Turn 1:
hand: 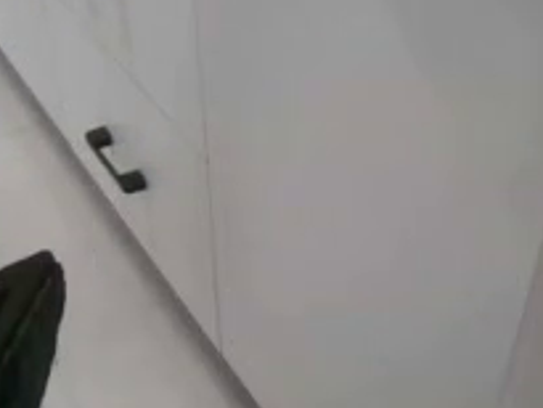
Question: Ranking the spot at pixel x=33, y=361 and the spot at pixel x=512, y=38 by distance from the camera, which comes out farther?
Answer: I think the spot at pixel x=512, y=38.

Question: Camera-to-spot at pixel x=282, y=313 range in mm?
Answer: The depth is 671 mm.

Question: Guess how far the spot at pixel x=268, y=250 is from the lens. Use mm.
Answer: I'd estimate 661 mm.

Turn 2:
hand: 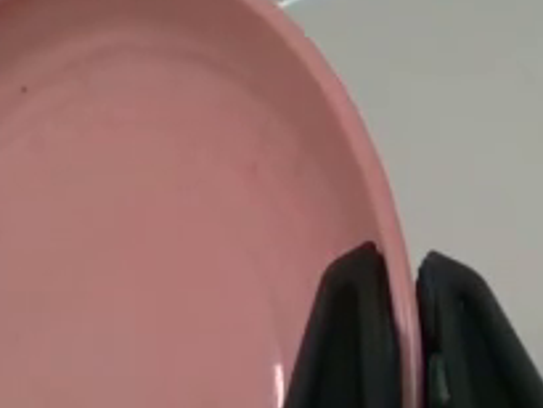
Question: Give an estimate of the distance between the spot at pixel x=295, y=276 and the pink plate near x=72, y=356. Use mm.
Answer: Just about 54 mm.

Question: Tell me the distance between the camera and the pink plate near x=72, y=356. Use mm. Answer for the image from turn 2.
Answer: Its depth is about 166 mm.

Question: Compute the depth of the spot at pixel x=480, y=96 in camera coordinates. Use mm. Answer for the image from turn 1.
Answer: Close to 365 mm.

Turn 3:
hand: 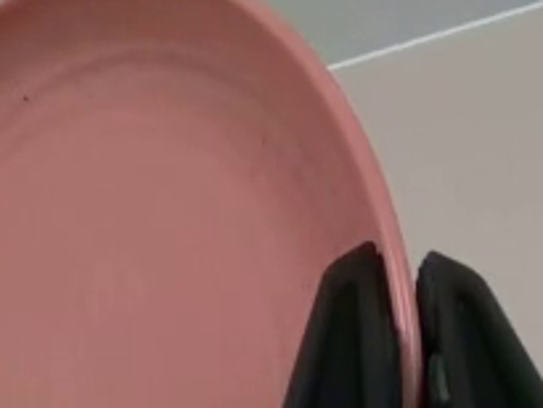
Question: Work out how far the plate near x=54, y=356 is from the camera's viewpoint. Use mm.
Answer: About 170 mm from the camera.

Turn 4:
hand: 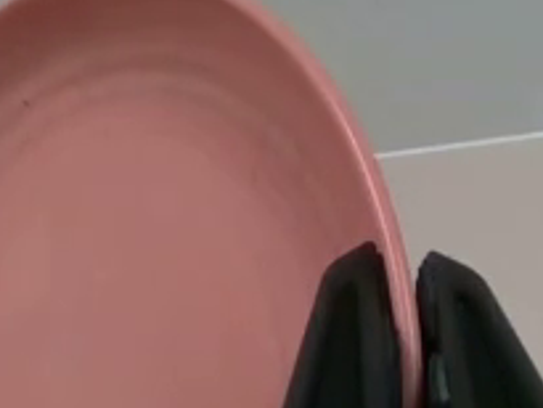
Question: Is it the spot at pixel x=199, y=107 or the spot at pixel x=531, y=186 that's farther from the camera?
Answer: I'd go with the spot at pixel x=531, y=186.

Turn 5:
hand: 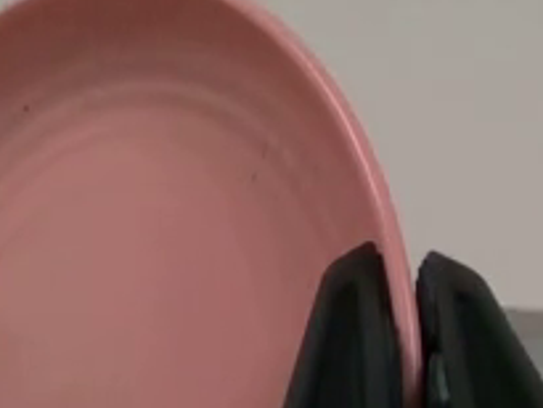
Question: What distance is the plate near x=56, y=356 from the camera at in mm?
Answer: The depth is 170 mm.

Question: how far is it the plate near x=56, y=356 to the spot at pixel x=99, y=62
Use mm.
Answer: Roughly 57 mm in a straight line.

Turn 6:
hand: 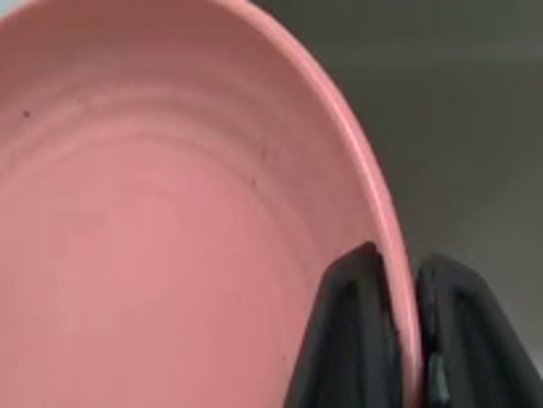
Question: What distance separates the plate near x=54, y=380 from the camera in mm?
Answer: 167 mm or so.

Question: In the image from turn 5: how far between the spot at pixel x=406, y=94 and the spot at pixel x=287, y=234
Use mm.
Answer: Close to 435 mm.

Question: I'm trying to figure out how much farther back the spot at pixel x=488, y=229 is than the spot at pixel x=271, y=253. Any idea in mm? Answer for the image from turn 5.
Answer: It's 262 mm farther away.

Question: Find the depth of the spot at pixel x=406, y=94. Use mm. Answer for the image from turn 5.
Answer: It's 560 mm away.

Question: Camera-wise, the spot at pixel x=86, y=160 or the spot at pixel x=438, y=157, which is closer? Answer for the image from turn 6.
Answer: It looks like the spot at pixel x=86, y=160 is nearer.

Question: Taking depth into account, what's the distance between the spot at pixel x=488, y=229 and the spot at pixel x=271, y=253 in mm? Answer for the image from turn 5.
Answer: About 281 mm apart.

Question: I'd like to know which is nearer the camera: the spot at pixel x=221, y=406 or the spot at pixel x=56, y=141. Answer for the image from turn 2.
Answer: Closer: the spot at pixel x=221, y=406

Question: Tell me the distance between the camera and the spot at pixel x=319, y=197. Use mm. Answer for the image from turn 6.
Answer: 134 mm or so.

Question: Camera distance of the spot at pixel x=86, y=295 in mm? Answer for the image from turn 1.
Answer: I'd estimate 1014 mm.

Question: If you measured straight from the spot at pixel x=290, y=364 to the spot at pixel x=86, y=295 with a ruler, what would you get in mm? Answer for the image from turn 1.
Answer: I get 395 mm.

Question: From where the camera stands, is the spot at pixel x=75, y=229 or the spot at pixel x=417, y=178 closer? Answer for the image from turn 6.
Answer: Looks like the spot at pixel x=75, y=229.

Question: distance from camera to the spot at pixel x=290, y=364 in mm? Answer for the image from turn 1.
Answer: About 691 mm from the camera.

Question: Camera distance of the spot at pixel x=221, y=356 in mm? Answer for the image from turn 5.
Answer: It's 146 mm away.

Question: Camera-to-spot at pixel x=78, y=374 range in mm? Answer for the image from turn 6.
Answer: Roughly 164 mm from the viewpoint.

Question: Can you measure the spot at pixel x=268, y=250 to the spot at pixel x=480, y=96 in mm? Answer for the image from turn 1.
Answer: It's about 320 mm.

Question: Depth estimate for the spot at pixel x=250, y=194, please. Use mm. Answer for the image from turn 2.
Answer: Depth: 147 mm.

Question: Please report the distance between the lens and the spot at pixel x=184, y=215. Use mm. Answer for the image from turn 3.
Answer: 157 mm from the camera.

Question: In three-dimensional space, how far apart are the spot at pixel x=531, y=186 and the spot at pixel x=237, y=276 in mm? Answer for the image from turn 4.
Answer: The distance is about 549 mm.

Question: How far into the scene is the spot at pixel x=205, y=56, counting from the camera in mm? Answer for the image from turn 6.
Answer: Approximately 151 mm.

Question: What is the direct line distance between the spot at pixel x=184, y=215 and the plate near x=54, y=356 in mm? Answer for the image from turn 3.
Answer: Just about 40 mm.

